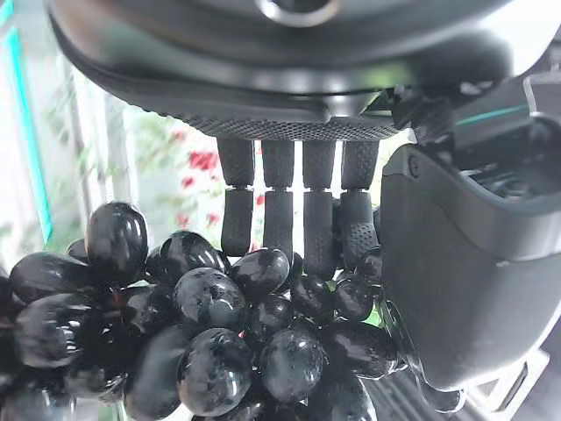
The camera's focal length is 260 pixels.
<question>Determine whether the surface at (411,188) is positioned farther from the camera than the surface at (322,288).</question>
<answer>No</answer>
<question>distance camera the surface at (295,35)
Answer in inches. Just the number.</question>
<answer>1.8</answer>
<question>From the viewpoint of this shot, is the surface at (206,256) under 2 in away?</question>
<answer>No</answer>
